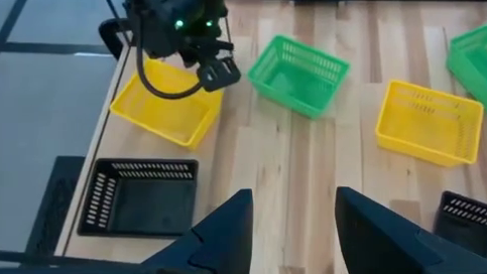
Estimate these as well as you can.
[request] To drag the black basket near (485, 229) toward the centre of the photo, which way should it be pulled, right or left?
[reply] Left
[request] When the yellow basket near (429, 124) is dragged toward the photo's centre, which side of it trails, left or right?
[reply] Right
